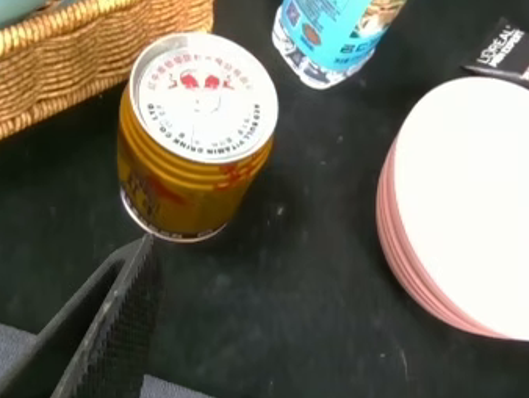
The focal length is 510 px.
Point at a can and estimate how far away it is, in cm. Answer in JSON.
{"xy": [201, 105], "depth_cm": 19.8}
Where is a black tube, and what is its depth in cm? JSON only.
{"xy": [517, 58], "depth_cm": 37.8}
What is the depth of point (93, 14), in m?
0.223
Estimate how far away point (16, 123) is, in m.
0.253
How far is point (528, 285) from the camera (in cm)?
25.8
